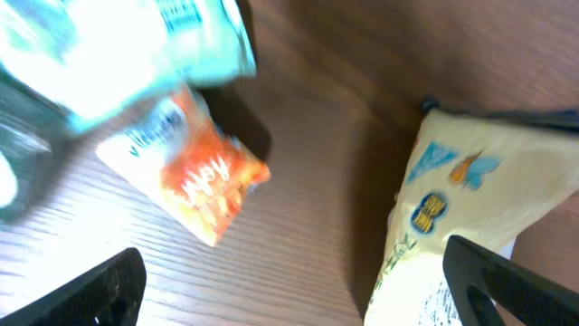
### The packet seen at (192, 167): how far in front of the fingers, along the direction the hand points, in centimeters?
5 centimeters.

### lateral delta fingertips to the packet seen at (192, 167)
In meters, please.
Left by 0.04 meters.

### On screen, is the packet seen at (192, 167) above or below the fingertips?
Above.

